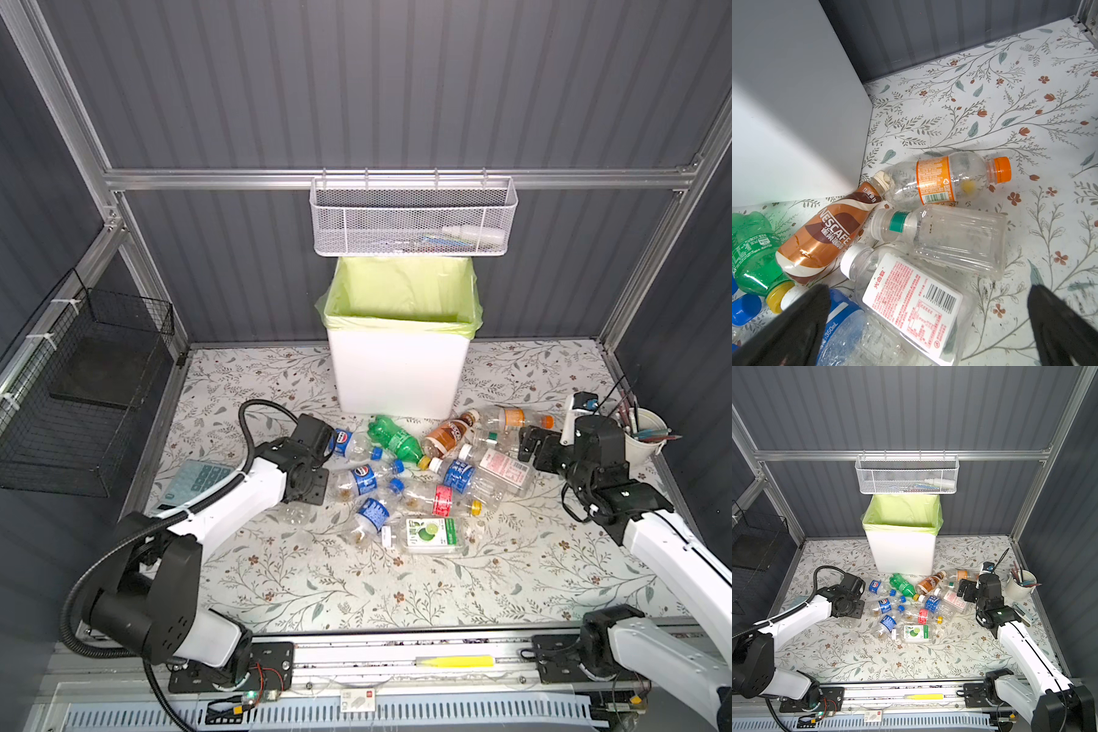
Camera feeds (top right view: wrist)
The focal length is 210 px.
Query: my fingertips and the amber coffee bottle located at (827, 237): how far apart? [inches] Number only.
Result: 7.9
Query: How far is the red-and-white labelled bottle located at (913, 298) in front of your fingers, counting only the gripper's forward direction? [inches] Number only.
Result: 2.7
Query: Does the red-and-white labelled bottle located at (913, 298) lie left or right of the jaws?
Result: left
